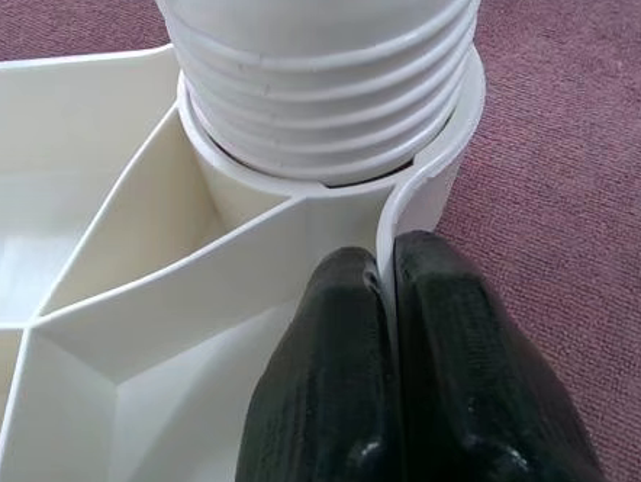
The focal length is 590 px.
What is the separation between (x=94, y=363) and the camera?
143mm

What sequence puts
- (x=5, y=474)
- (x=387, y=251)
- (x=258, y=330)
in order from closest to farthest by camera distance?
(x=387, y=251)
(x=5, y=474)
(x=258, y=330)

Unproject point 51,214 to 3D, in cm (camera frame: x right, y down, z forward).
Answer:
(-8.2, -0.8, 18.2)

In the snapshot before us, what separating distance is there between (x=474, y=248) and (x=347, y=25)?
8.6cm

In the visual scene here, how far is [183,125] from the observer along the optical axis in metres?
0.132

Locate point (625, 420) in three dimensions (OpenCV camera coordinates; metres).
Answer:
(0.066, 0.039, 0.128)

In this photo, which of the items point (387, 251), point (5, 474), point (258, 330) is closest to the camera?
point (387, 251)

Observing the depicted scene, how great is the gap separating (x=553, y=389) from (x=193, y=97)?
8.2 cm

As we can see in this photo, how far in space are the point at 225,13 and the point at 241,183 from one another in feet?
0.139

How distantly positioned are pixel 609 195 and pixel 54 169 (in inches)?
6.45

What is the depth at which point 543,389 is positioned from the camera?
0.063m

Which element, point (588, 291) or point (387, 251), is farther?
point (588, 291)

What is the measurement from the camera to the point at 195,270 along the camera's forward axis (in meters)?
0.124

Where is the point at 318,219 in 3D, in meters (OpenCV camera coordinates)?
(0.000, -0.004, 0.117)

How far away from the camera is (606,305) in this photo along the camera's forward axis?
140 mm

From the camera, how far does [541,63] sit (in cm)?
18.0

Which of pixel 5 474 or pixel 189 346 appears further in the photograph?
pixel 189 346

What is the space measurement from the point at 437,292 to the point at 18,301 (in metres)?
0.140

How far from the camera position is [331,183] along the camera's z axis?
105mm

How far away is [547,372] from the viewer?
66mm

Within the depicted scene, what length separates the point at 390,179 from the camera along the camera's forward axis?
0.341ft

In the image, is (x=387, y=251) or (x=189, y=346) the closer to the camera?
(x=387, y=251)

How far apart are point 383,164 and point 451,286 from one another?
3.5cm
